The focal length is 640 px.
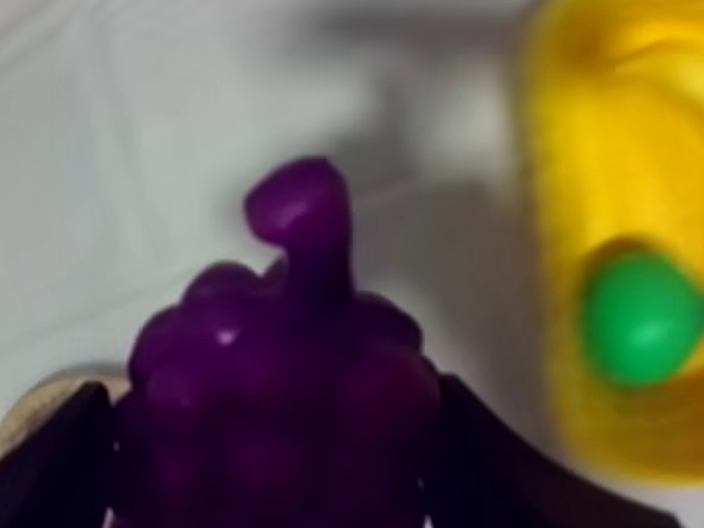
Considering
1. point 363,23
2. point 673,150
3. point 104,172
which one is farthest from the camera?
point 104,172

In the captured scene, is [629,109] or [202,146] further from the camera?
[202,146]

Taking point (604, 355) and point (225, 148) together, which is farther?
point (225, 148)

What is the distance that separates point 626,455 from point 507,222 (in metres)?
0.140

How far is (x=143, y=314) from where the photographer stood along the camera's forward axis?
1.283 ft

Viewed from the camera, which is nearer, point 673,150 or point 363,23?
point 673,150

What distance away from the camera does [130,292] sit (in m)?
0.391

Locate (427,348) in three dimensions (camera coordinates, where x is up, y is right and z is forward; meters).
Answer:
(-0.047, 0.042, 0.355)

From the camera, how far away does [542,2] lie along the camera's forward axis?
0.317 meters

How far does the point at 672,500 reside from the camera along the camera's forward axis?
1.101ft

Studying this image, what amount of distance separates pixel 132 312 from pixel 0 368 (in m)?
0.137

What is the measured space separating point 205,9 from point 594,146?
23.7 cm

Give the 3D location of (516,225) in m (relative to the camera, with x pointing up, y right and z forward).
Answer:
(0.021, 0.088, 0.336)

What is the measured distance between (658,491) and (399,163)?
250 mm

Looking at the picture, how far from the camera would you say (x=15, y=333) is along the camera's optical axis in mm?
418

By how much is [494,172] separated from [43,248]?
0.977ft

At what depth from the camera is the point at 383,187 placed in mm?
349

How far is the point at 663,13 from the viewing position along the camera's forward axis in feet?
0.881

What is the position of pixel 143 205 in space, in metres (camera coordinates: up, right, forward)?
(0.036, -0.129, 0.381)

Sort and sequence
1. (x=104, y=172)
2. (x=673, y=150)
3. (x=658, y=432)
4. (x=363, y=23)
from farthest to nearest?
(x=104, y=172)
(x=363, y=23)
(x=673, y=150)
(x=658, y=432)

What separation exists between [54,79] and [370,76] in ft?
0.701

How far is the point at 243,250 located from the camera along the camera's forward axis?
1.216ft

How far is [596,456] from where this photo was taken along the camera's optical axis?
9.74 inches
